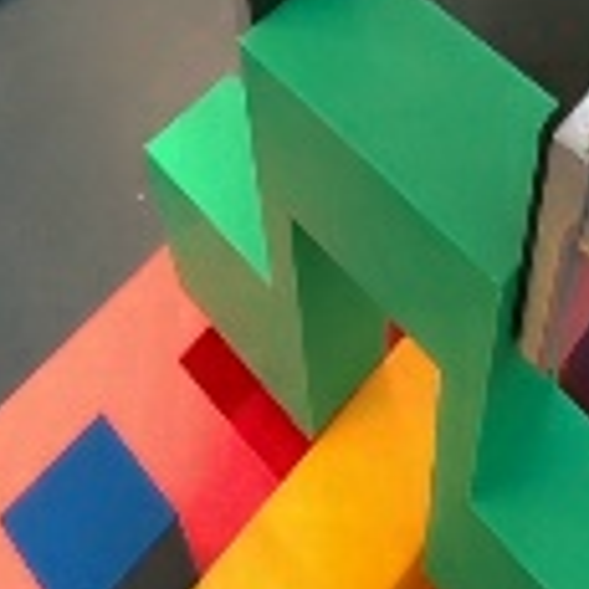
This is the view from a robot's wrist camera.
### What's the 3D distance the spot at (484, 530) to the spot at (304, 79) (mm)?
78 millimetres

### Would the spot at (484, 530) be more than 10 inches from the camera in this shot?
no

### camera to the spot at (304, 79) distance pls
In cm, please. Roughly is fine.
15 centimetres

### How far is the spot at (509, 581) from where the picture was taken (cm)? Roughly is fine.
16 centimetres

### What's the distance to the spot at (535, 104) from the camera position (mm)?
137 millimetres

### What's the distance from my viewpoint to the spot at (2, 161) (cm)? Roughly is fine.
40 centimetres

